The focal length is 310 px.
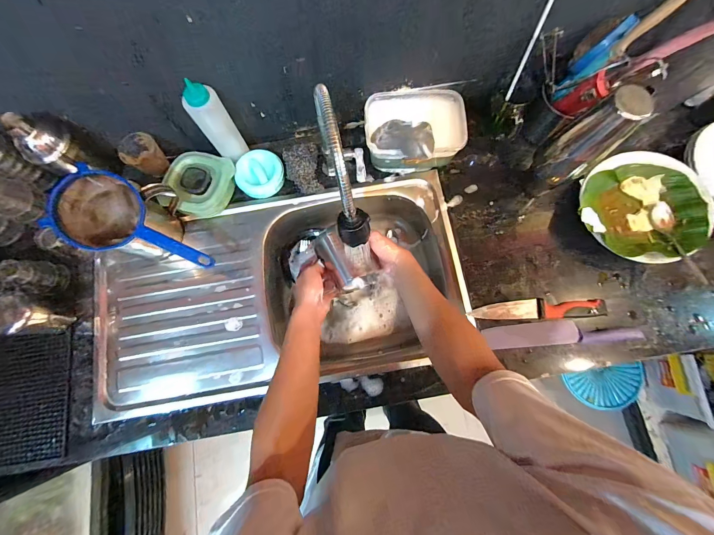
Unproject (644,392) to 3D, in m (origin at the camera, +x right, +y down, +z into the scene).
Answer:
(1.102, 0.481, 1.187)

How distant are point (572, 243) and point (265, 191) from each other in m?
0.66

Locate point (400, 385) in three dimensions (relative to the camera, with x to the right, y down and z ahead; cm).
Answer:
(8.2, 22.4, 58.8)

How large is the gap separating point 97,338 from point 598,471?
79.3 cm

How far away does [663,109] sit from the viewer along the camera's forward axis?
2.280ft

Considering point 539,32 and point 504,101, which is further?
point 504,101

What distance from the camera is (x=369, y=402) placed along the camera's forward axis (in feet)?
1.94

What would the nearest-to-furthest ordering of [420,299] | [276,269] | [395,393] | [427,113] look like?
1. [420,299]
2. [395,393]
3. [427,113]
4. [276,269]

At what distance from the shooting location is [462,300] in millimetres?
624

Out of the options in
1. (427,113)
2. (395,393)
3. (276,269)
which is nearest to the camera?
(395,393)

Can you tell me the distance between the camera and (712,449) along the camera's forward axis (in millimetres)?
1019

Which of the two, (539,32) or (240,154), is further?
(240,154)

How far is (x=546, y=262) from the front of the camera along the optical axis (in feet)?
2.12

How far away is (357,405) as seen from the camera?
1.936 ft

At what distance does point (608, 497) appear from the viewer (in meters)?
0.22

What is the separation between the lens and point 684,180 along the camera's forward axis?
59.9 cm

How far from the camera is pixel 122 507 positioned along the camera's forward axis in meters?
1.05

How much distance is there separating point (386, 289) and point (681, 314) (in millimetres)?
591

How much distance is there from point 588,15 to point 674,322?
1.934 ft

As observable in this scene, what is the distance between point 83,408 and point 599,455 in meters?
0.80

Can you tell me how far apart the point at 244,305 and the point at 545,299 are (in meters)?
0.61

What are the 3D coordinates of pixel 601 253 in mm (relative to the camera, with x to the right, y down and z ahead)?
(518, -30, 657)
